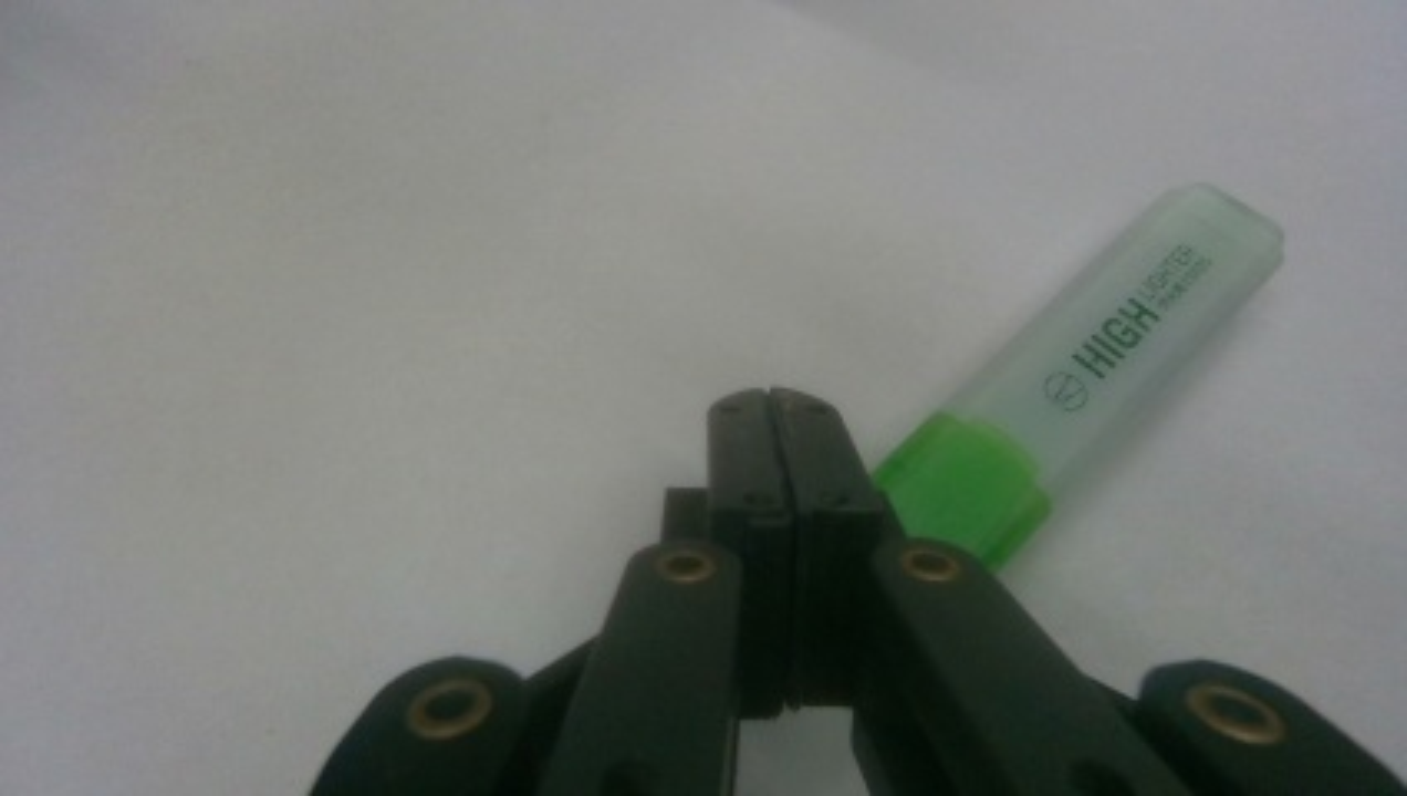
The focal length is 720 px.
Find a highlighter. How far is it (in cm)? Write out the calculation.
Location: (1100, 373)
Edge pixels: (1033, 319), (1127, 413)
Apparent size = √((1127 - 1033)² + (413 - 319)²) = 133 px
Actual size ≈ 2.3 cm
Depth = focal length · actual size / apparent size = 720 · 2.3 / 133 = 12.5 cm
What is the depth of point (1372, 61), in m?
0.18
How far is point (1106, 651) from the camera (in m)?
0.11
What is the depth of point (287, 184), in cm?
15.9
